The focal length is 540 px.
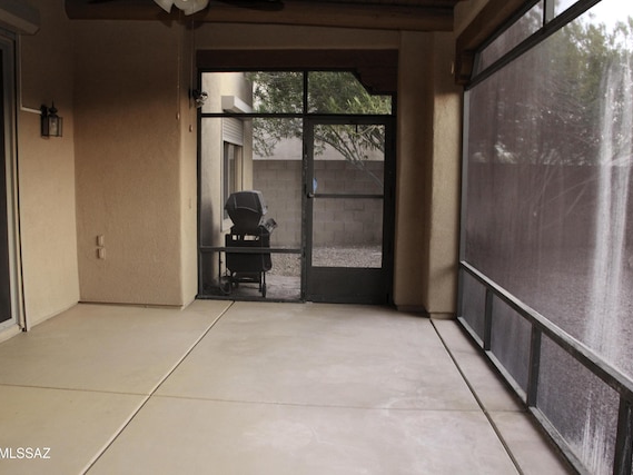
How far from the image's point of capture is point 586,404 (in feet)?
8.92

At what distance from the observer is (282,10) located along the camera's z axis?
4.82m

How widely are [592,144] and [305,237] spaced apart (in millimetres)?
3295

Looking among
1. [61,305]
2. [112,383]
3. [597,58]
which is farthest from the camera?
[61,305]

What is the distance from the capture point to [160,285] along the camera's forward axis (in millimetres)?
5288

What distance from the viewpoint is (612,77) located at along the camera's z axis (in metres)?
2.59

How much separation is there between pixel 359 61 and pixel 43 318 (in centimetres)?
382

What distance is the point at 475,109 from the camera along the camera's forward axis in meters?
4.91

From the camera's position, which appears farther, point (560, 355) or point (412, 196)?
point (412, 196)

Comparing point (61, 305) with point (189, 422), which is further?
point (61, 305)

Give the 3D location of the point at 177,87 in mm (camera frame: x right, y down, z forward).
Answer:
(-1329, -1435, 5119)

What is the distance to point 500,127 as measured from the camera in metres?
4.23

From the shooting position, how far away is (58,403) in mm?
3068

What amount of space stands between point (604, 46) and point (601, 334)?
1.43 metres

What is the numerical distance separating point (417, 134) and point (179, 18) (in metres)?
2.49

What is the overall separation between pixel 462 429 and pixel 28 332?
3.52m

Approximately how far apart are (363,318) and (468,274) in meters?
1.06

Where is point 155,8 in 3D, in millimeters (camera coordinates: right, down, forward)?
(-1466, -2082, 4863)

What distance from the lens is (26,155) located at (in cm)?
438

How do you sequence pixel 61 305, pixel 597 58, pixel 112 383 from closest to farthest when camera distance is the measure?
pixel 597 58 < pixel 112 383 < pixel 61 305

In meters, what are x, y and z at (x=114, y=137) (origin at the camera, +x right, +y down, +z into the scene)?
(-1.96, -0.97, 5.17)

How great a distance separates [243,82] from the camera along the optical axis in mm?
5549

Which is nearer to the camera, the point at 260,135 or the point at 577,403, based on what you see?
the point at 577,403
